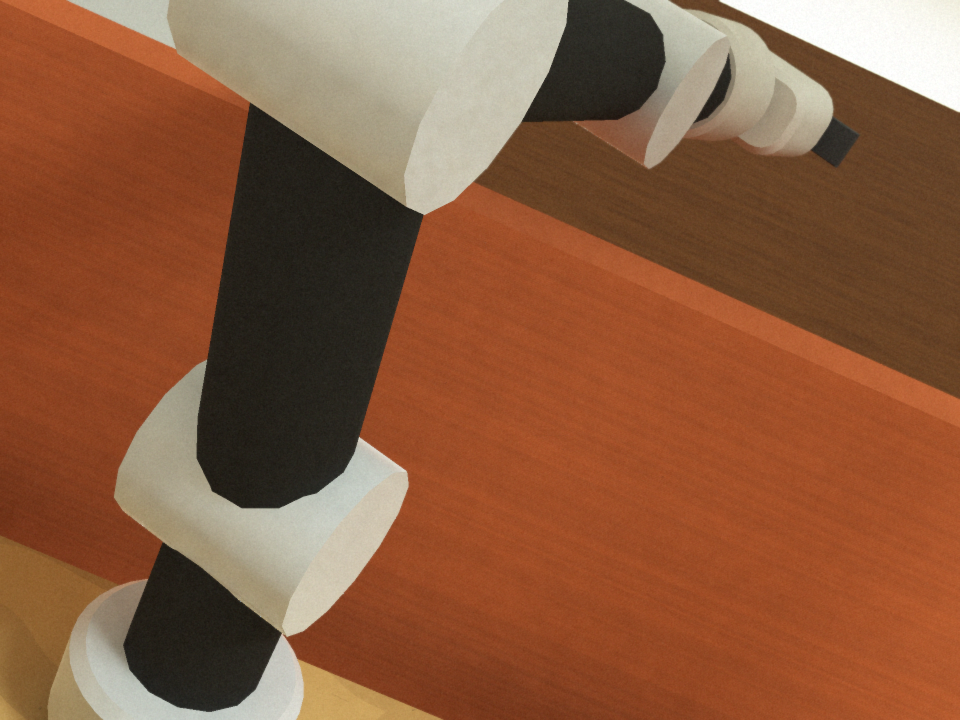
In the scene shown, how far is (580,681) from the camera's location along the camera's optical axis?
23.07 inches

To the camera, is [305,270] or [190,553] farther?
[190,553]

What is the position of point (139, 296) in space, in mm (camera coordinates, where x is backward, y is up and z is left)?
(-529, 22, 115)

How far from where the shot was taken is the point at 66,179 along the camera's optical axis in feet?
1.675

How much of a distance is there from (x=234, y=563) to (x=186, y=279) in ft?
0.437

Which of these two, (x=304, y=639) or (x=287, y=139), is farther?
(x=304, y=639)

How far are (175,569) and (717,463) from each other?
18.9 centimetres

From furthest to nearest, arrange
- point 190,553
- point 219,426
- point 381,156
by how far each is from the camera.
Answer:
point 190,553 → point 219,426 → point 381,156

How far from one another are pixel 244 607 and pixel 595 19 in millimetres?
195

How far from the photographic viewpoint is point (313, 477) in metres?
0.412

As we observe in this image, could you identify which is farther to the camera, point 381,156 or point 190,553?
point 190,553

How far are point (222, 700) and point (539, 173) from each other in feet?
8.567

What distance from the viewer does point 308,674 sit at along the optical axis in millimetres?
546

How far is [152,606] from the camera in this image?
456mm

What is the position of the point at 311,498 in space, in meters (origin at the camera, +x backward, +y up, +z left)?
(-0.417, -0.037, 0.045)

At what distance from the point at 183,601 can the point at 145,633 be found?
0.076 feet

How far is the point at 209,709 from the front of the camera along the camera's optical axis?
46.7 cm

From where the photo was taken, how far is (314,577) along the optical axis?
425mm

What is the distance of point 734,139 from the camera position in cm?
70.0

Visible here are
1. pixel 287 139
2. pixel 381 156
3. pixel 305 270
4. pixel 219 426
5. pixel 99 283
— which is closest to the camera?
pixel 381 156

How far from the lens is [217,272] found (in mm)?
520

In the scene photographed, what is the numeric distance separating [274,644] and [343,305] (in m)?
0.149

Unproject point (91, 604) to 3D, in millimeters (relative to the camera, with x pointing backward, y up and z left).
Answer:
(-488, -76, 121)
